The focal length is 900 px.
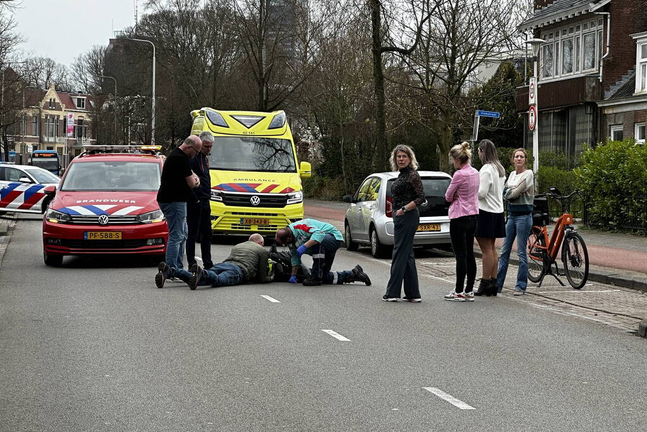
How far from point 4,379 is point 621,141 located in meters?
17.7

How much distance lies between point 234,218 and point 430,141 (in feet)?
74.1

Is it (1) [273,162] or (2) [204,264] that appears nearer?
(2) [204,264]

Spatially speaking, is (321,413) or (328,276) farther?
(328,276)

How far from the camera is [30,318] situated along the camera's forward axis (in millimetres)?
9375

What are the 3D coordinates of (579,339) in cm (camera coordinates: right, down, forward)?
(244, 118, 862)

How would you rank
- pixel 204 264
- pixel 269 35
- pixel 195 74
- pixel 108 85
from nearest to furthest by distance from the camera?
1. pixel 204 264
2. pixel 269 35
3. pixel 195 74
4. pixel 108 85

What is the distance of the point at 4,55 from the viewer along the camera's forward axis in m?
38.7

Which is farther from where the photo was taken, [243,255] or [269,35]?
[269,35]

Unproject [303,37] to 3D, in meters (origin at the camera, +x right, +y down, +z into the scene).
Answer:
(-0.96, -8.50, 42.94)

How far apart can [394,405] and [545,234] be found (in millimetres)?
7074

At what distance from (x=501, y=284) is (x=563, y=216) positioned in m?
1.28

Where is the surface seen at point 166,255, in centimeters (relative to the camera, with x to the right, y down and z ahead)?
(-208, 53, 1199)

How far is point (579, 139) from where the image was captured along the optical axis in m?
35.8

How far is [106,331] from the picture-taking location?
8.64 m

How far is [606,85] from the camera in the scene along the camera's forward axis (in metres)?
33.6

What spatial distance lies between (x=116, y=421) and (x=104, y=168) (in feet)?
35.1

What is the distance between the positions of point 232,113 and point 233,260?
865cm

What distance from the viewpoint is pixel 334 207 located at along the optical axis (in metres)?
35.9

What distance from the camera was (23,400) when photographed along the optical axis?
6012 mm

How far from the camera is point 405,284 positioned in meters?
11.0

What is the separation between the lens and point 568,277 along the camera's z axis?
12.5 meters

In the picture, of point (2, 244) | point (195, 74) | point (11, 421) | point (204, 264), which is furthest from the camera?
point (195, 74)
